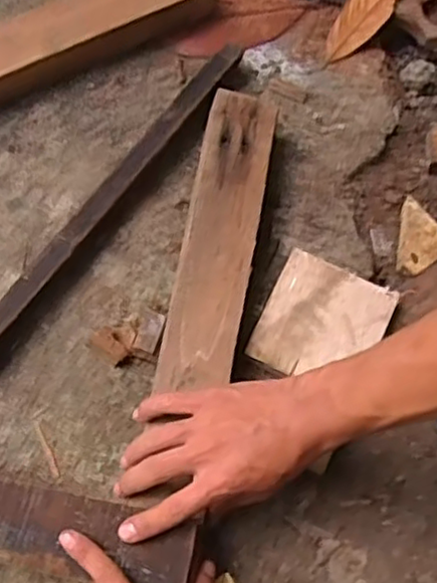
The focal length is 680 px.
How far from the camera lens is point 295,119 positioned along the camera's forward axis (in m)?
0.703

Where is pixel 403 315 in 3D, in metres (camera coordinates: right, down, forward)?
(0.163, 0.025, 0.655)

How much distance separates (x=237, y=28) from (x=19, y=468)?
1.584 feet

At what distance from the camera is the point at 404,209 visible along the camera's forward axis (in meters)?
0.694

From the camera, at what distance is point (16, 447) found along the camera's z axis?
553 millimetres

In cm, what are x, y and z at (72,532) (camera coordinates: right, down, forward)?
(-10.4, 17.2, 46.3)

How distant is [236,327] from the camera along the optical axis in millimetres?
572

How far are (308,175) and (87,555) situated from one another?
0.411 metres

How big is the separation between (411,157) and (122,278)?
32.3cm

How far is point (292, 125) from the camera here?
0.700 metres

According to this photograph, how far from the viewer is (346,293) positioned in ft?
2.062

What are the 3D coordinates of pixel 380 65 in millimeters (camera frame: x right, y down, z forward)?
(156, -221, 750)

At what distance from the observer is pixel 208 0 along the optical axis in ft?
2.388

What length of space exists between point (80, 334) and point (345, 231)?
264 mm

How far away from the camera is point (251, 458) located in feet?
1.545

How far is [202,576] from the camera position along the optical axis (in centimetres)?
50.0
